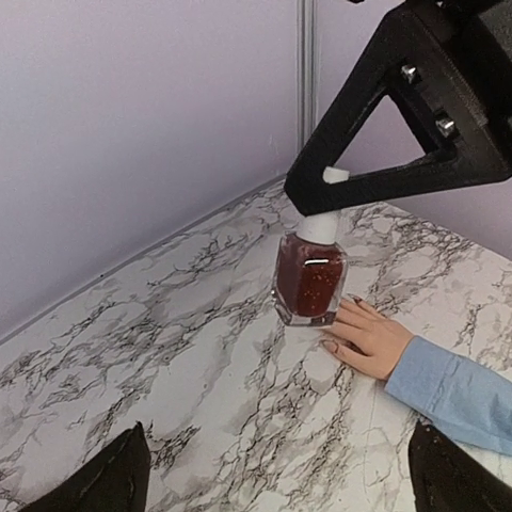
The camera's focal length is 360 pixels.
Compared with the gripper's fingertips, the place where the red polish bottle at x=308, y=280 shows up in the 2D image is higher.
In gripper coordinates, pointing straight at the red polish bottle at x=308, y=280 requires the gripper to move up.
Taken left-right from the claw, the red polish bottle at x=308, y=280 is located 1.1 cm to the right.
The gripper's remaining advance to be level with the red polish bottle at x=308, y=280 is 5.9 cm.
